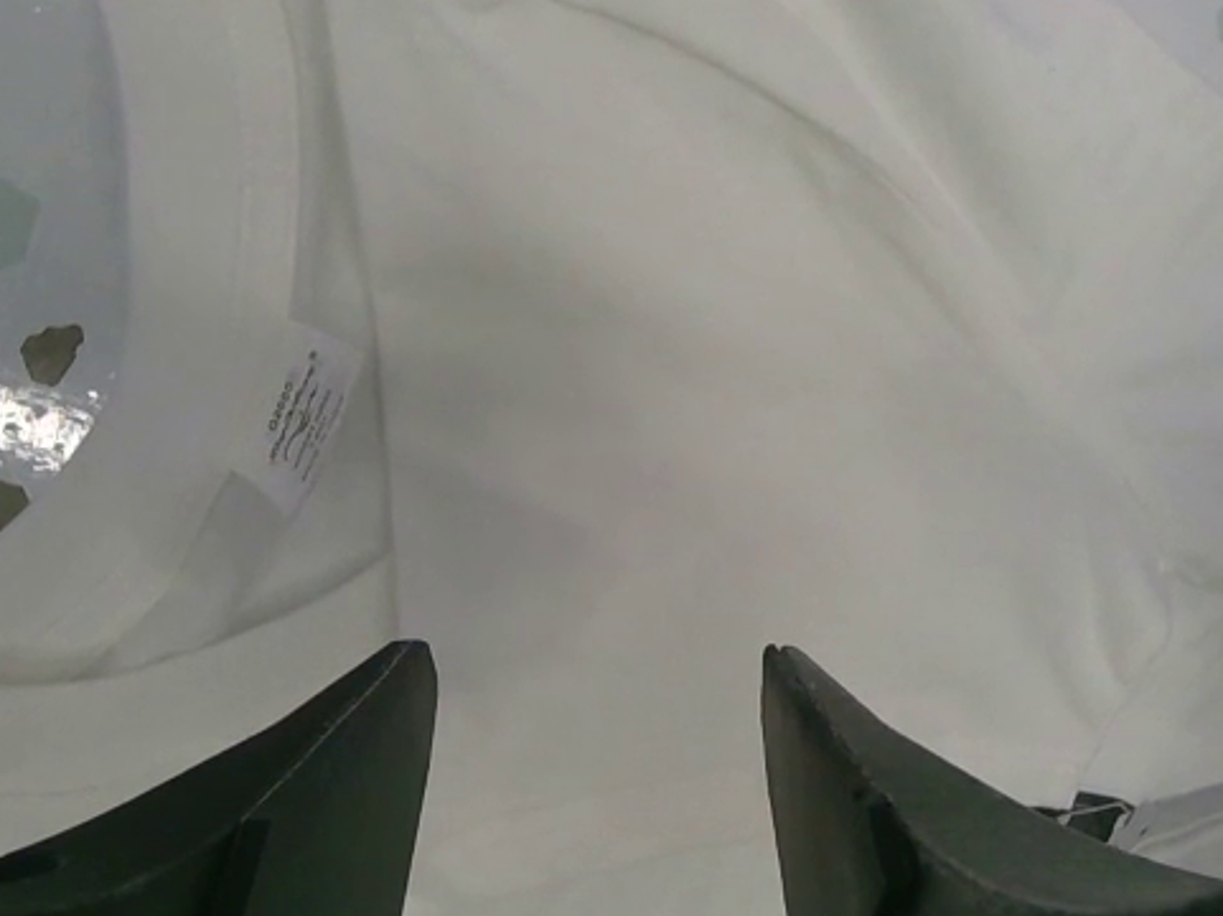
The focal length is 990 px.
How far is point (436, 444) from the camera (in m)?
0.199
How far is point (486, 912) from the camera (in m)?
0.233
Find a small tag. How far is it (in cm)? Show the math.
Position in the image: (303, 416)
Opposite edges: (273, 500), (329, 336)
Size in the image = sqrt((329 - 273)^2 + (500 - 336)^2) = 173 px
True size: about 3.4 cm
Distance = focal length * true size / size in the image = 990 * 3.4 / 173 = 19.5 cm
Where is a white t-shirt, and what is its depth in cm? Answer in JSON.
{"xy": [194, 578], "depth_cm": 19.4}
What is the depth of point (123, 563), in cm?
18.9
